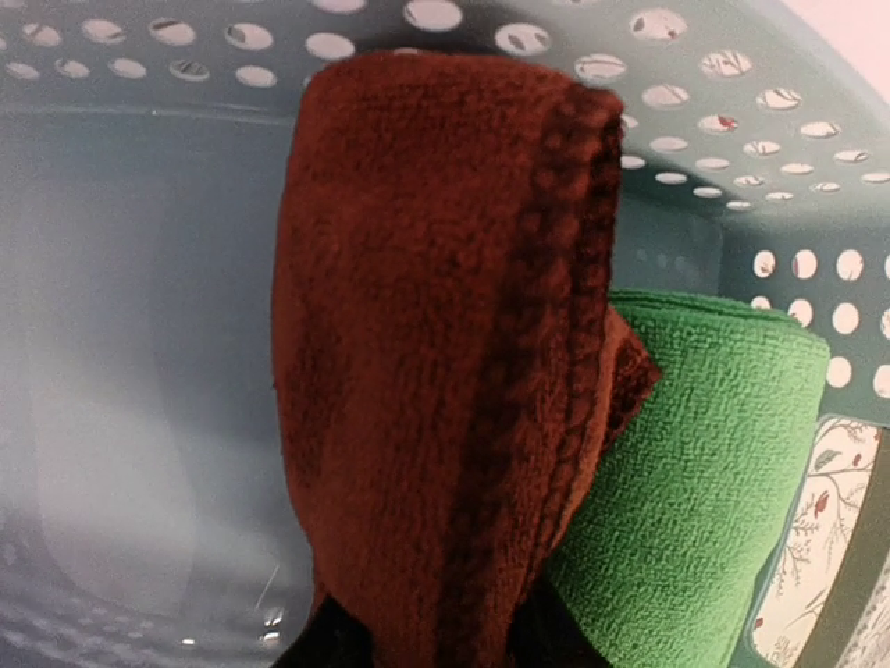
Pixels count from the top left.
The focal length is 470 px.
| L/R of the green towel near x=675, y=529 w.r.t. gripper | right |
